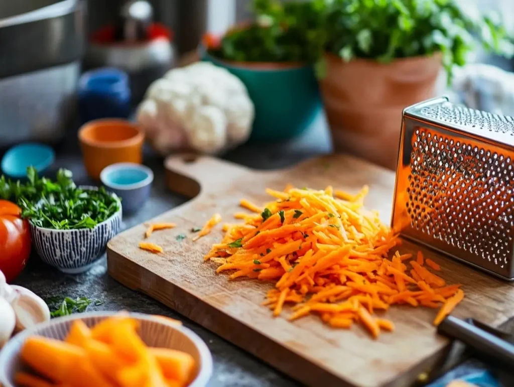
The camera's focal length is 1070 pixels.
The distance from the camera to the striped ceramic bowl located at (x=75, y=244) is 99.3 cm.
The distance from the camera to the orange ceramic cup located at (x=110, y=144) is 117.2 cm.
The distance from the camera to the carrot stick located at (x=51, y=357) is 81.4 cm.
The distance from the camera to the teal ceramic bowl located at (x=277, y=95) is 127.3 cm.
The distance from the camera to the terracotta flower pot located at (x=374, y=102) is 119.5 cm.
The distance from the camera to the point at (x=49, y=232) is 98.5 cm.
